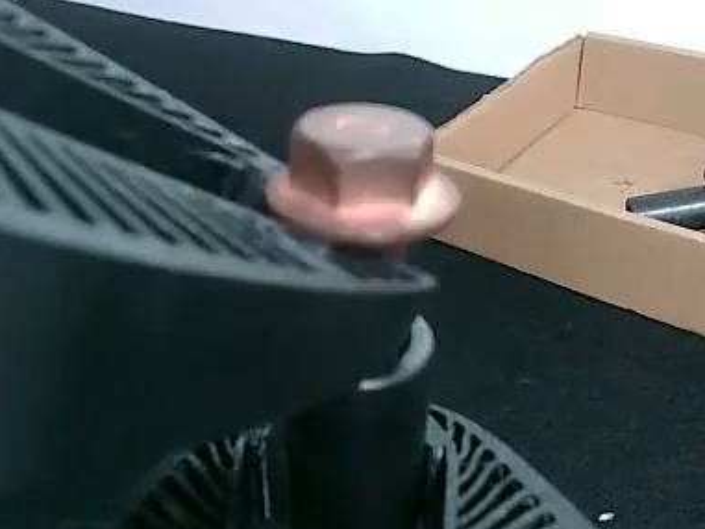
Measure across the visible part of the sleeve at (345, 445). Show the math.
True size: about 2.0 cm
Edges: (281, 442), (425, 450)
Size in pixels = sqrt((425 - 281)^2 + (450 - 442)^2) = 144 px
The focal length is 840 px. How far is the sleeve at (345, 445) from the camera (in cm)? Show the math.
Depth = focal length * true size / size in pixels = 840 * 2.0 / 144 = 11.7 cm
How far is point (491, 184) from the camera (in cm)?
32.1
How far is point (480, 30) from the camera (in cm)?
48.6
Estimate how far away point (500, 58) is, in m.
0.49
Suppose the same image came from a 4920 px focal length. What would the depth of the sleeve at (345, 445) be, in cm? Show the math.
Depth = focal length * true size / size in pixels = 4920 * 2.0 / 144 = 68.3 cm
